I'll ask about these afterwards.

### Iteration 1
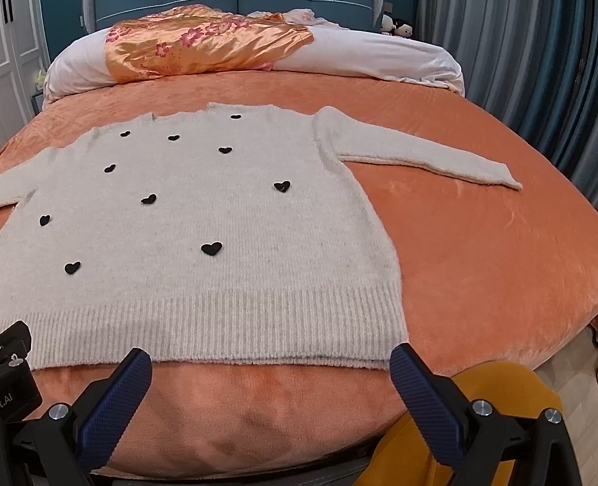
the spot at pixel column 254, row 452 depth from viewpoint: 182 mm

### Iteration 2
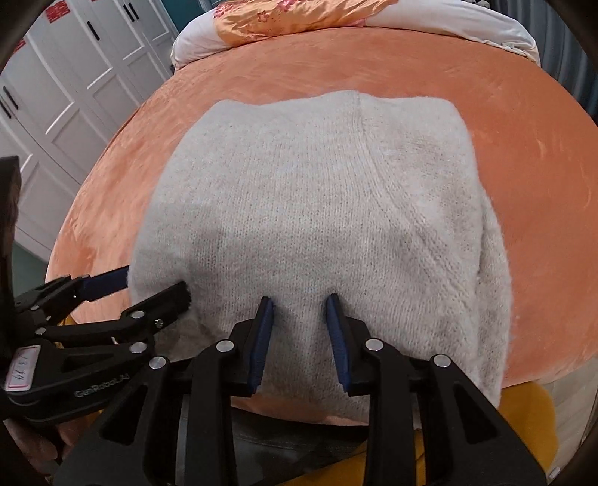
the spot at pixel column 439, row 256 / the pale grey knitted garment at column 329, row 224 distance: 60 mm
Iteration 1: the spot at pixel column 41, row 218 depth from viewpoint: 286 mm
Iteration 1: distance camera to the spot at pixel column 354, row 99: 706 mm
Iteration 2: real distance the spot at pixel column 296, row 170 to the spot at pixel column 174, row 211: 89 mm
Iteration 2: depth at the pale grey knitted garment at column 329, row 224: 121 mm
